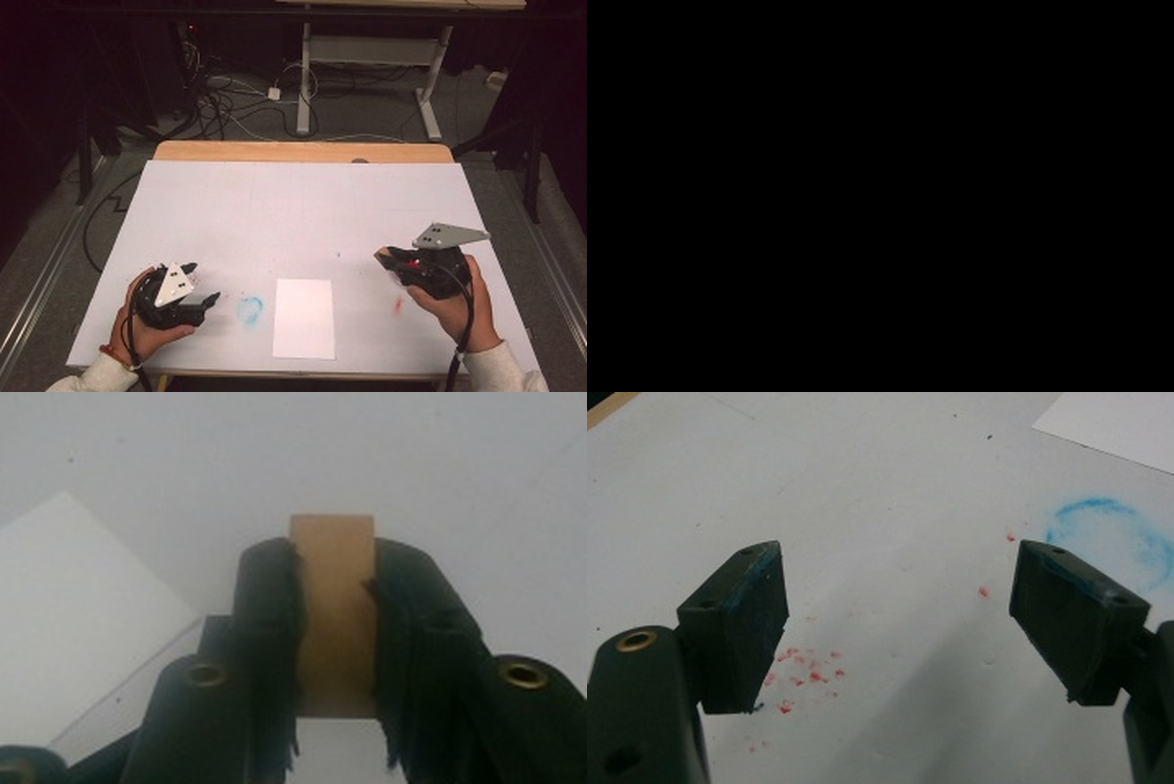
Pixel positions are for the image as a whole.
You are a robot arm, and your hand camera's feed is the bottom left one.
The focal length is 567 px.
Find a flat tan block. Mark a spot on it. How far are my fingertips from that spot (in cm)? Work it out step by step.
Where the fingertips would meet: pixel (329, 603), depth ~ 11.2 cm
Flat tan block: pixel (333, 611), depth ~ 9.5 cm
Ahead = object depth - fingertip depth = 9.5 - 11.2 = -1.7 cm
Right of the fingertips ~ -0.1 cm
Down from the fingertips ~ 0.0 cm
Total distance = sqrt(ahead**2 + right**2 + down**2) = sqrt((-1.7)**2 + (-0.1)**2 + 0.0**2) = 1.7 cm
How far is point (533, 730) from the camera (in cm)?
6.1
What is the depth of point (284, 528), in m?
0.276
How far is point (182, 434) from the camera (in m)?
0.311
